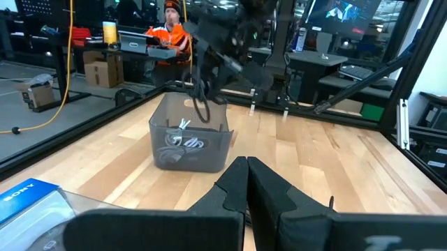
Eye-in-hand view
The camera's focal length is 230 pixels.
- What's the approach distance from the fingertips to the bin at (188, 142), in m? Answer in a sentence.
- The gripper's remaining advance to be level with the bin at (188, 142) is 0.244 m.
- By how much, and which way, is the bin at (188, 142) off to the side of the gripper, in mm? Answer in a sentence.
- The arm's lateral step to align the jaws with the bin at (188, 142) is 71 mm left.
